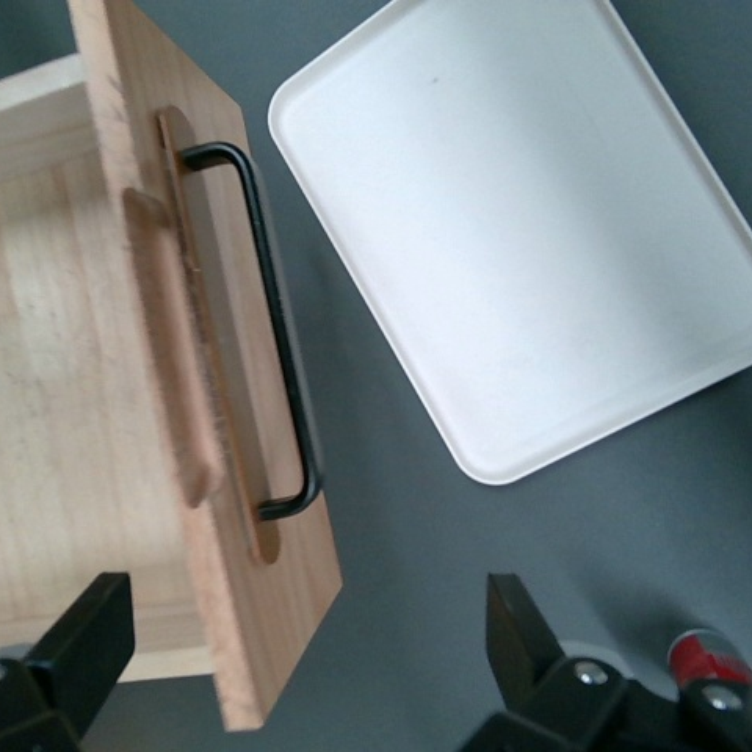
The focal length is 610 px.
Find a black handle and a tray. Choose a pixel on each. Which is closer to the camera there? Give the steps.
Black handle: at (206, 155), depth ≈ 25.9 cm
Tray: at (555, 262), depth ≈ 47.4 cm
Depths: 25.9 < 47.4
Closer to the camera: black handle
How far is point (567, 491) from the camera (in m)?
0.487
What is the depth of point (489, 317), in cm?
49.1
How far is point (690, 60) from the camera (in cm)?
44.1
